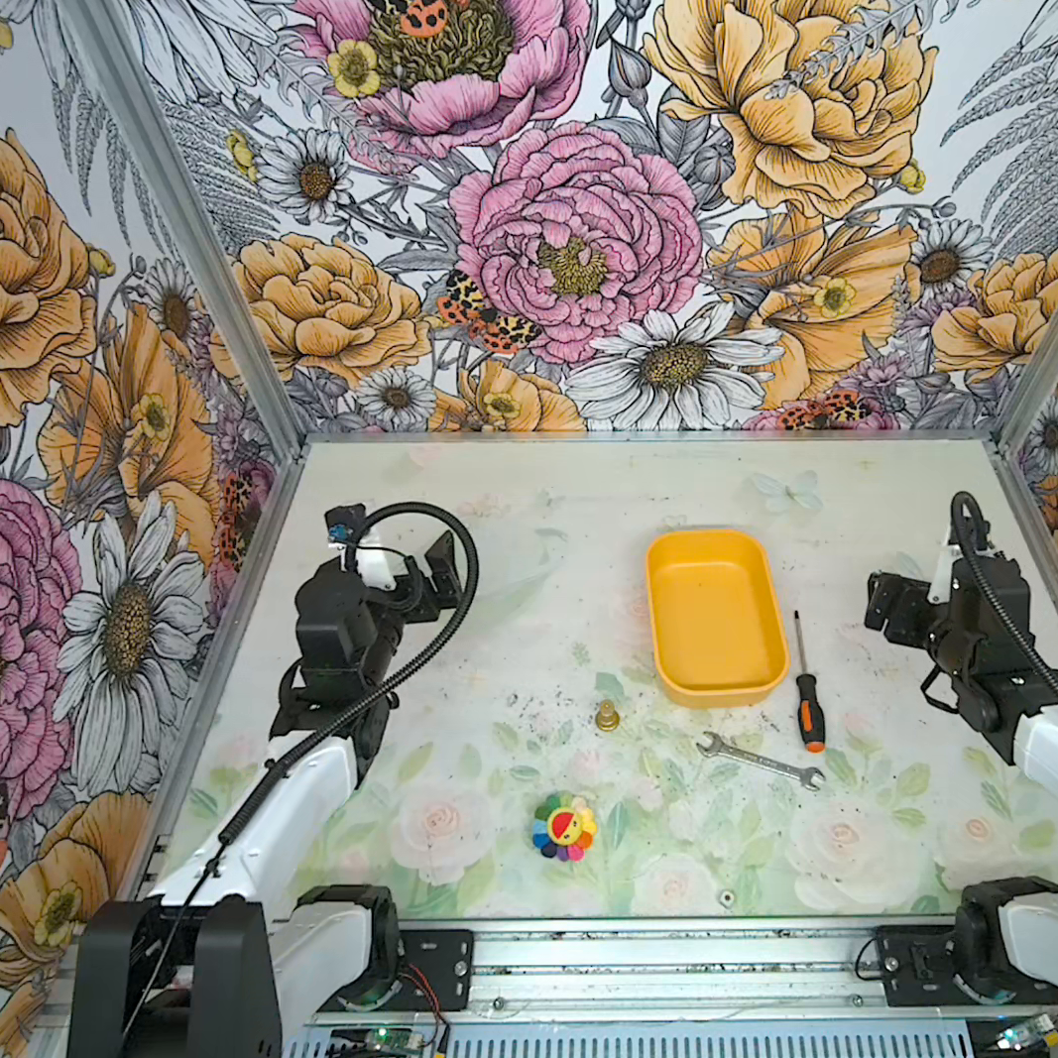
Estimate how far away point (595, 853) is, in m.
0.83
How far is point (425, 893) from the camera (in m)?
0.80
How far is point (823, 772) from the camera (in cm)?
88.2
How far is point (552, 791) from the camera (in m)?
0.87
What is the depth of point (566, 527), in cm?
112.1
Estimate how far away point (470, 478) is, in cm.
119.4
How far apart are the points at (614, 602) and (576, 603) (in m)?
0.05
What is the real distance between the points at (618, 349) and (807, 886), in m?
0.76
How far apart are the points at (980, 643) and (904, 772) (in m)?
0.31
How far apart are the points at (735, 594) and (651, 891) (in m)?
0.40
